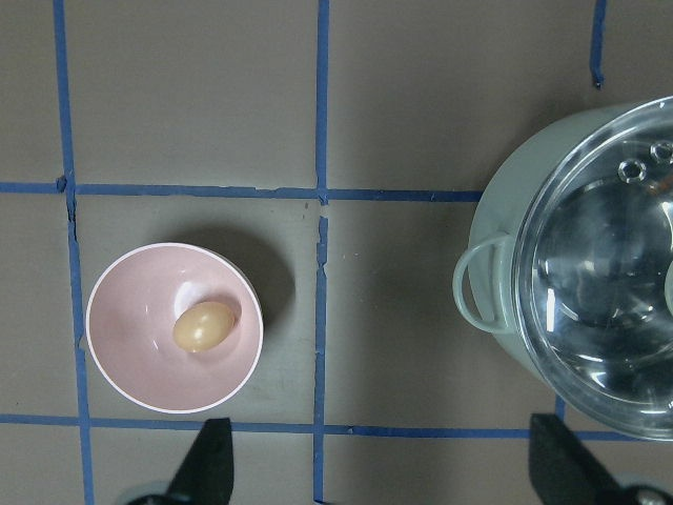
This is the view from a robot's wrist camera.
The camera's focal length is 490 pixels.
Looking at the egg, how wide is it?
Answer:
5.7 cm
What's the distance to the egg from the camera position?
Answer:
44.2 cm
